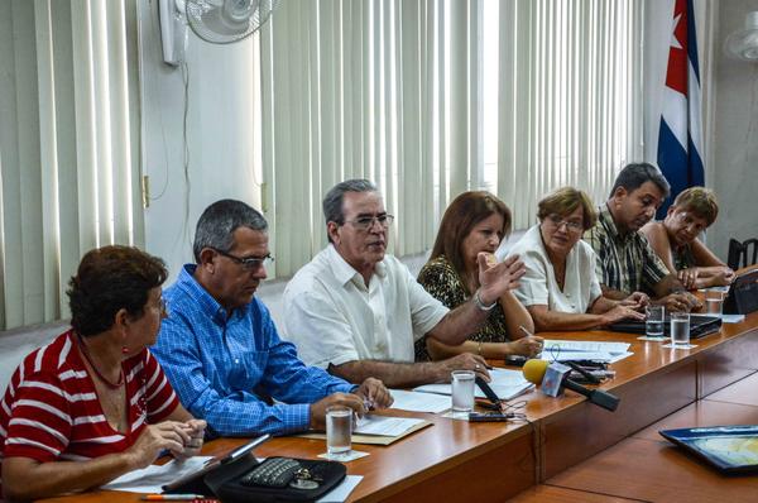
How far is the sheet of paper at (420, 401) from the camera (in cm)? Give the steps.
Endpoints: (393, 399), (451, 404)
Real size ≈ 15.5 cm
Size in the image = √((451 − 393)² + (404 − 399)²) = 58 px
Focal length ≈ 910 px
Distance from the camera = focal length × real size / size in the image = 910 × 15.5 / 58 = 243.2 cm
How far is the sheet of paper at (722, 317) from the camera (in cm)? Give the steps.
Endpoints: (691, 318), (744, 319)
Real size ≈ 22.1 cm
Size in the image = √((744 − 691)² + (319 − 318)²) = 53 px
Distance from the camera = focal length × real size / size in the image = 910 × 22.1 / 53 = 379.5 cm
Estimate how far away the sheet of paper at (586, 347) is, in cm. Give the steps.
Endpoints: (543, 344), (629, 348)
Real size ≈ 29.7 cm
Size in the image = √((629 − 543)² + (348 − 344)²) = 86 px
Distance from the camera = focal length × real size / size in the image = 910 × 29.7 / 86 = 314.3 cm
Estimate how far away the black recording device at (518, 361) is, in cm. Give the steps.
Endpoints: (505, 359), (526, 362)
Real size ≈ 6.6 cm
Size in the image = √((526 − 505)² + (362 − 359)²) = 21 px
Distance from the camera = focal length × real size / size in the image = 910 × 6.6 / 21 = 286.0 cm
